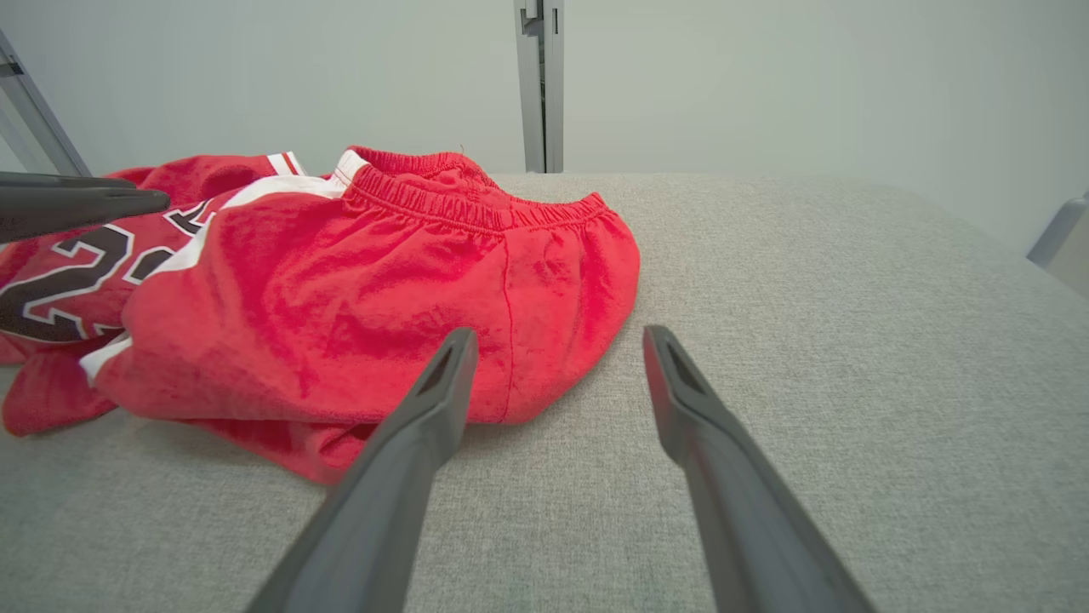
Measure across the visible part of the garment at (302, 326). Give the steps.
Physical size ≈ 27.5 cm
Endpoints: (100, 391), (624, 225)
Size in pixels = √((624 − 100)² + (391 − 225)²) = 550 px
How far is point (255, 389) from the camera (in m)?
0.161
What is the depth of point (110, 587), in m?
0.160
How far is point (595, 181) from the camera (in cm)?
44.0
